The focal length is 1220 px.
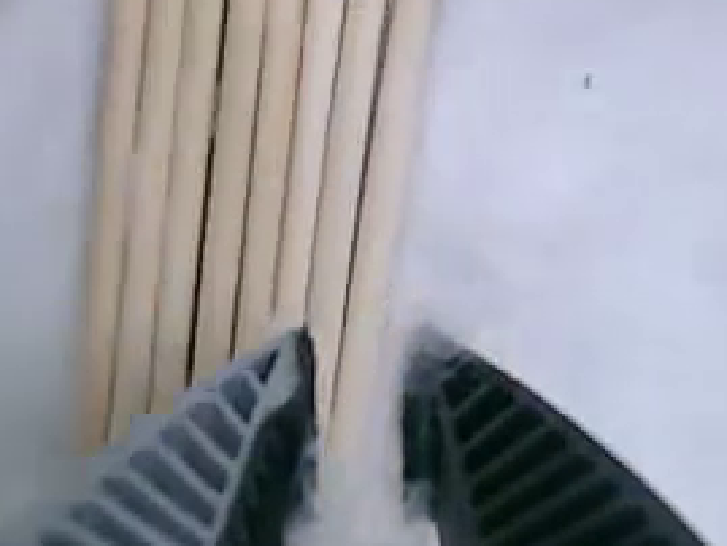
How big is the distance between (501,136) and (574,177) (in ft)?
0.041

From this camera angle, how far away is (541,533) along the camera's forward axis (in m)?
0.102

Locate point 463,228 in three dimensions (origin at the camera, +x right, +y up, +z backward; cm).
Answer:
(1.5, 0.7, -18.6)

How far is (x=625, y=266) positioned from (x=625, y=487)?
82 mm

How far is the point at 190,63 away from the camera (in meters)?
0.188

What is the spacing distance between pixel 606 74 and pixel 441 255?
0.122 feet

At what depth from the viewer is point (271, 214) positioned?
0.191 m

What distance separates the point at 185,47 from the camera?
18.8 centimetres

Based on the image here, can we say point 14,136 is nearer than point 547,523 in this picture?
No

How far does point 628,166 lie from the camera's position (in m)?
0.180

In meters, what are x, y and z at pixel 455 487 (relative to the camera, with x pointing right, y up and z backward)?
(0.008, -0.019, -0.112)

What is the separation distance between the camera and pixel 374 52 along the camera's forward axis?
18.3 centimetres

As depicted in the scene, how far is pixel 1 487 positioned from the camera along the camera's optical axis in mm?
210

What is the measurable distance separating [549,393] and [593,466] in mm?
82

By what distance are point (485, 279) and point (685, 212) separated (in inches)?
1.24

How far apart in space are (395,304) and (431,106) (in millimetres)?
31

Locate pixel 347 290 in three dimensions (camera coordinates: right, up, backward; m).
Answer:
(-0.003, -0.003, -0.192)

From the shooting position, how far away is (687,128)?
17.7cm

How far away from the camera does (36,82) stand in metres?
0.194
